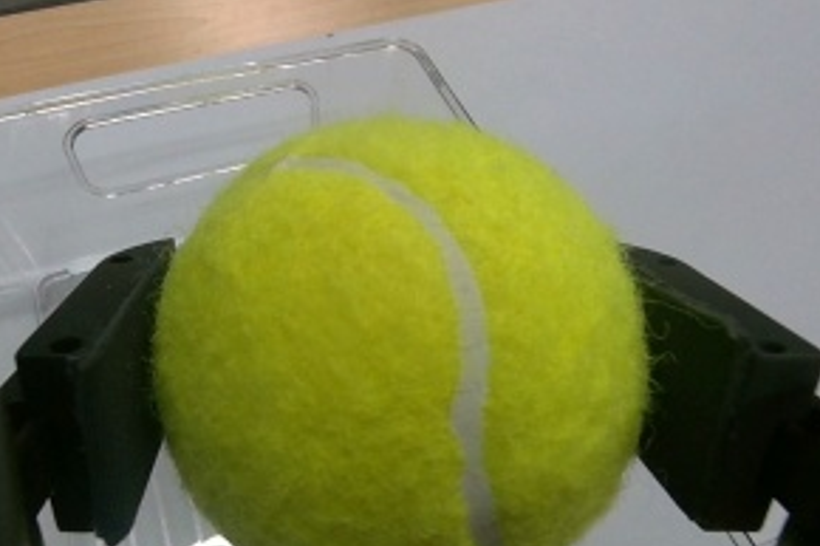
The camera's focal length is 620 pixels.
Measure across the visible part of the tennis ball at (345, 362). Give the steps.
Actual size ≈ 6.7 cm
Endpoints: (156, 362), (646, 362)
Size in pixels = 646 - 156 = 490 px
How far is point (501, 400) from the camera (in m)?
0.071
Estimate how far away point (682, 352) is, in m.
0.088
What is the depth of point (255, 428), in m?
0.076
